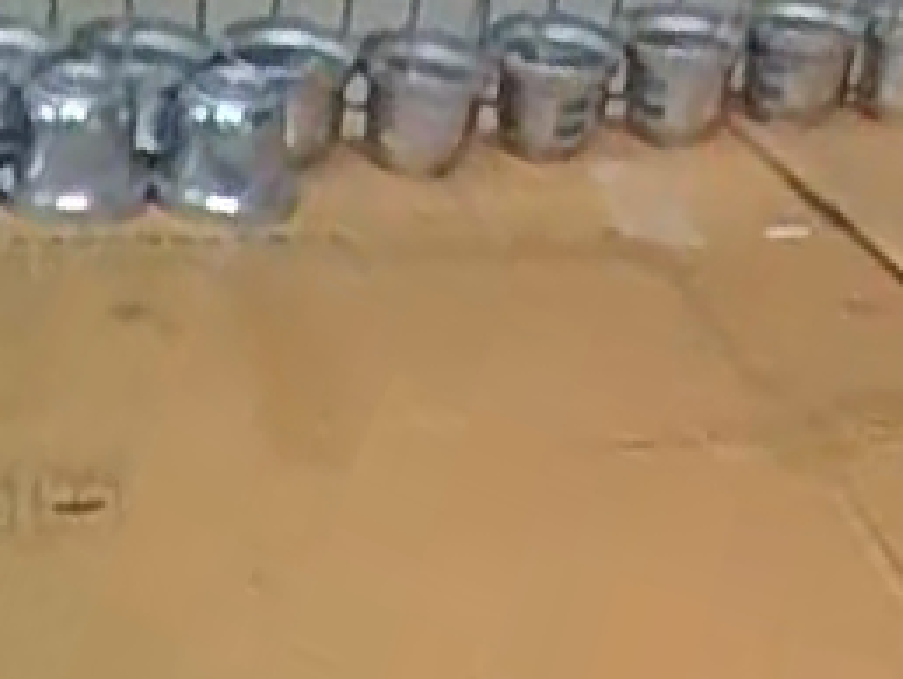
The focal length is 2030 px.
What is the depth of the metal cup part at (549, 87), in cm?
141.3
